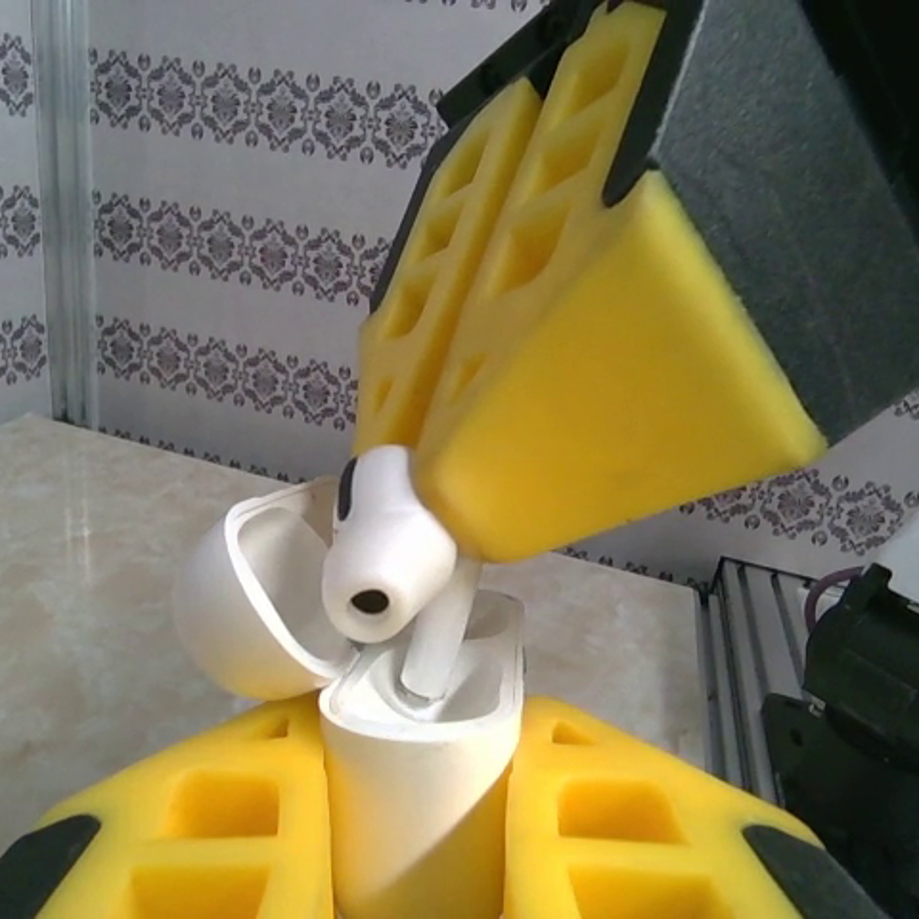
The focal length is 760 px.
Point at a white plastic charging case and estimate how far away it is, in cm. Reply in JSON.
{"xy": [255, 627], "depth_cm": 7.2}
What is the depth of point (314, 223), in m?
0.731
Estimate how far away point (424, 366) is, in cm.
9.3
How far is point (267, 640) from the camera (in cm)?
7.2
